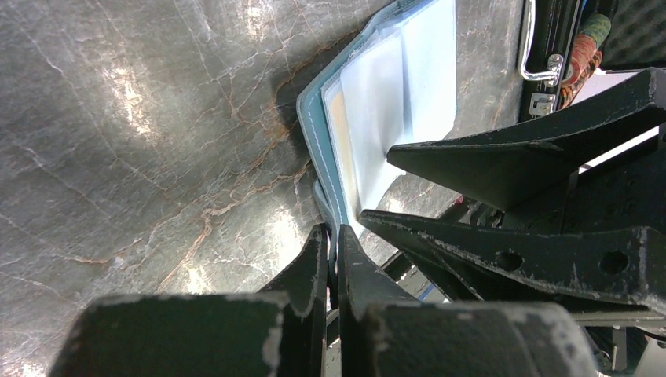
camera-to-pixel (561, 257) minus camera-to-pixel (442, 312) in m? Number only. Answer: 0.079
camera-to-pixel (535, 48) minus camera-to-pixel (276, 111) in m? Number only. Answer: 0.209
camera-to-pixel (573, 172) minus camera-to-pixel (96, 182) in m? Number only. Answer: 0.051
what depth is pixel (405, 135) at
[m] Number only. Answer: 0.217
